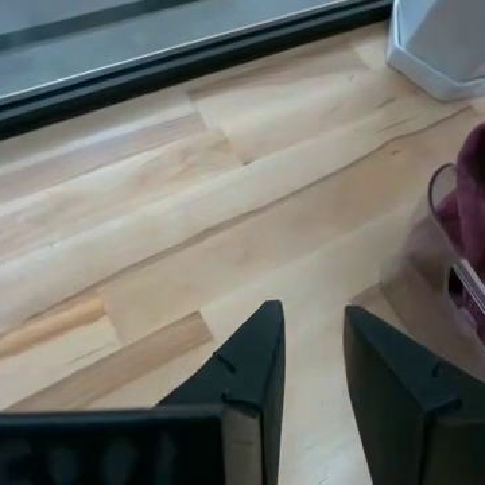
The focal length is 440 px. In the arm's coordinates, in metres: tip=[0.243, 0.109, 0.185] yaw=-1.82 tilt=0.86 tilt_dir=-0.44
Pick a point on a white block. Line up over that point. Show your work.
White block: at (465, 42)
Where the gripper would land: (233, 416)
Gap right in the picture ~ 0.170 m
Gap up in the picture ~ 0.286 m
Picture right, in the arm's axes = (cos(yaw), sin(yaw)) = (cos(-1.82), sin(-1.82)) = (-0.247, -0.969)
Picture up, in the arm's axes = (-sin(yaw), cos(yaw)) = (0.969, -0.247)
Move = gap right * picture right + gap up * picture up = 0.170 * (-0.247, -0.969) + 0.286 * (0.969, -0.247) = (0.235, -0.235) m
New position = tip + move = (0.243, 0.109) + (0.235, -0.235) = (0.478, -0.126) m
Distance to move = sqrt(0.235**2 + (-0.235)**2) = 0.332 m
Already lined up (within 0.02 m)? 0.332 >= 0.02, so no
